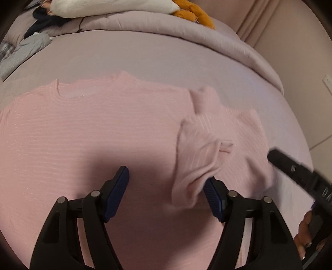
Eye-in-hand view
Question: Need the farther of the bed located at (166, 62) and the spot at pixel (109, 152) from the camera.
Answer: The bed located at (166, 62).

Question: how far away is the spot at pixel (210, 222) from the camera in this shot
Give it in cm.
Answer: Around 11 centimetres.

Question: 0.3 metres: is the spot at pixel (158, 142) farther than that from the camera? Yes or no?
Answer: No.

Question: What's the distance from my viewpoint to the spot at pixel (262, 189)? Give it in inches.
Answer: Around 5 inches.

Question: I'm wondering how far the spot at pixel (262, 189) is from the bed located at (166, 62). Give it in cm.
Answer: Around 29 centimetres.

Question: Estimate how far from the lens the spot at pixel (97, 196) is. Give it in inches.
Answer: Around 3 inches.

